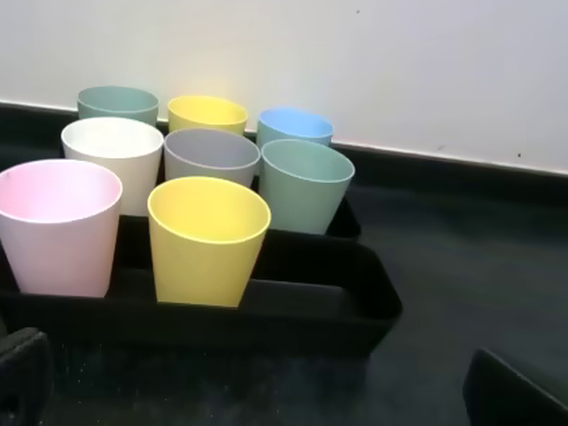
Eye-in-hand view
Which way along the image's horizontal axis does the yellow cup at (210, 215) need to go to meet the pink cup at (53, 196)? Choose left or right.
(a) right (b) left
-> (b) left
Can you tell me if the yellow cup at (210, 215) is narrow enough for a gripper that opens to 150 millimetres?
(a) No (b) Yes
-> (b) Yes
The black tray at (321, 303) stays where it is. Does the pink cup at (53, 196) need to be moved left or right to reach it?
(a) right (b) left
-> (a) right
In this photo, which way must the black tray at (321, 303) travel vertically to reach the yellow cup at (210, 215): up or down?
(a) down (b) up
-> (b) up
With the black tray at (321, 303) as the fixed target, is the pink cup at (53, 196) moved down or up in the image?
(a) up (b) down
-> (b) down
